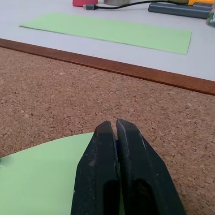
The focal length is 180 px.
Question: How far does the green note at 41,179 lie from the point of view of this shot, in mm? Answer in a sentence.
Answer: In camera coordinates, the green note at 41,179 has a depth of 92mm.

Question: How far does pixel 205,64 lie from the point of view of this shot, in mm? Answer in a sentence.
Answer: In camera coordinates, pixel 205,64 has a depth of 209mm.

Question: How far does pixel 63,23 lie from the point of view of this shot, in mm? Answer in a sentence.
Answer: In camera coordinates, pixel 63,23 has a depth of 318mm.

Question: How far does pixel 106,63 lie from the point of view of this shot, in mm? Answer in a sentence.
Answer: In camera coordinates, pixel 106,63 has a depth of 181mm.

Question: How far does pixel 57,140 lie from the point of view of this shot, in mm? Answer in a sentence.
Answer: In camera coordinates, pixel 57,140 has a depth of 111mm.

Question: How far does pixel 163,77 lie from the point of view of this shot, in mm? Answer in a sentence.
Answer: In camera coordinates, pixel 163,77 has a depth of 163mm.

